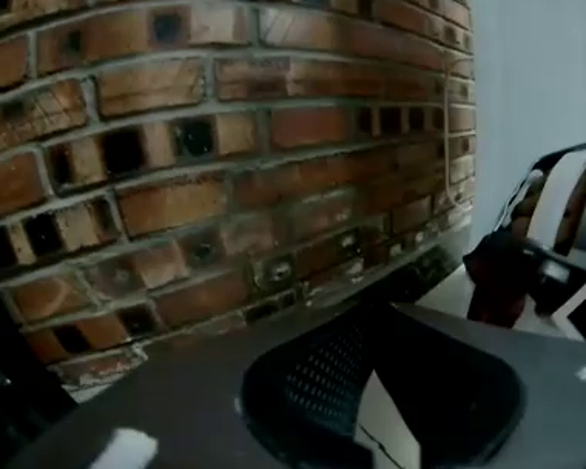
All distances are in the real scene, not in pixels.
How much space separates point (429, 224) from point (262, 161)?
0.356 meters

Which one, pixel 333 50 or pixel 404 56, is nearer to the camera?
pixel 333 50

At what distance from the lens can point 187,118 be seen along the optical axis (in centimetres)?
22.2

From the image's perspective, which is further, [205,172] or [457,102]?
[457,102]

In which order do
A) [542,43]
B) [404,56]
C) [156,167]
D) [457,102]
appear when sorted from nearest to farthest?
[542,43] → [156,167] → [404,56] → [457,102]

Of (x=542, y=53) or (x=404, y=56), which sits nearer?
(x=542, y=53)

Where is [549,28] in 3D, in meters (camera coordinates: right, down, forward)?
(0.204, -0.169, 0.065)

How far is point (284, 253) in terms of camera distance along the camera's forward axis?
318 mm

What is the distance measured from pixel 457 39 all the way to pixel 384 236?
0.449 metres

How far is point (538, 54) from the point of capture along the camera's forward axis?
0.086 m

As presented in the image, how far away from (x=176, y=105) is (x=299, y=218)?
191mm

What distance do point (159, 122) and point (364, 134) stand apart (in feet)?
0.833

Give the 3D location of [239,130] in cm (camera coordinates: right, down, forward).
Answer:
(-6.2, -11.0, 24.5)

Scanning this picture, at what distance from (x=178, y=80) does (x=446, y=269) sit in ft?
1.978

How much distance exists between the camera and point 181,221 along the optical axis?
0.847 ft

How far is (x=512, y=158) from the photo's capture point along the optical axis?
152 millimetres

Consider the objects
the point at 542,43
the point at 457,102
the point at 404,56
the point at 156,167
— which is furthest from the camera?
the point at 457,102

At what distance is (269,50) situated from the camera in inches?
8.61

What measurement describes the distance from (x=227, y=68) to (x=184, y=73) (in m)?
0.045

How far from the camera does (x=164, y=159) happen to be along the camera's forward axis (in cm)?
23.0

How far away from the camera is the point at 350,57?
0.249 m

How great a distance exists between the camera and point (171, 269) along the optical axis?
27.2 centimetres

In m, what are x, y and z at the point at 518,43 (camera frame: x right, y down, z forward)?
(0.193, -0.169, 0.097)
